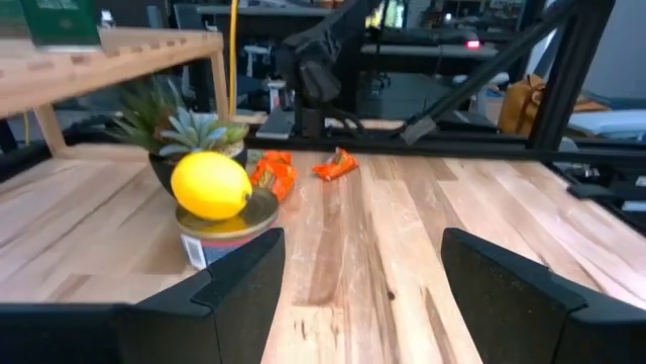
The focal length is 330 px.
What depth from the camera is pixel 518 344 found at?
0.068 meters

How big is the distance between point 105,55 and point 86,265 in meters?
0.184

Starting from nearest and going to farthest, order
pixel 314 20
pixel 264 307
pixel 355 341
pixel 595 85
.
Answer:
pixel 264 307 < pixel 355 341 < pixel 314 20 < pixel 595 85

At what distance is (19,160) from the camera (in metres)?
0.426

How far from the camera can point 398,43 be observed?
2.721 feet

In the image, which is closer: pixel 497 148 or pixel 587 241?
pixel 587 241

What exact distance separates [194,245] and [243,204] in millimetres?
50

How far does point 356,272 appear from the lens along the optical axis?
28.1 centimetres

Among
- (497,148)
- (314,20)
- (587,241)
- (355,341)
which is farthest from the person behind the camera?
(314,20)

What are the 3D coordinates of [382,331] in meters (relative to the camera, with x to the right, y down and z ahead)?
(0.039, 0.102, 0.229)

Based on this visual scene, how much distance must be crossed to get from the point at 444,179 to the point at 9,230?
496 mm

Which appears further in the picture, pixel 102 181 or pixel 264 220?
pixel 102 181

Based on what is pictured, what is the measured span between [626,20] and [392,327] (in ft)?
4.131

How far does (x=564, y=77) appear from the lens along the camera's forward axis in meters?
0.454

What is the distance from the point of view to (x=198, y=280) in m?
0.068

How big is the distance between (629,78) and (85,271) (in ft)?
4.472

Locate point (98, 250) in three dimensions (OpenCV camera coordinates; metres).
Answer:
(-0.208, 0.059, 0.296)

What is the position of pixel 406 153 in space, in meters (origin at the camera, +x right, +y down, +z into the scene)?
(0.125, -0.050, 0.512)

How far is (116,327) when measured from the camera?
0.118 ft

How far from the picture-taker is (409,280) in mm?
274

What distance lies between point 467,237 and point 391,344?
157mm

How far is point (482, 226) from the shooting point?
0.349m

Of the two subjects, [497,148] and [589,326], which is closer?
[589,326]
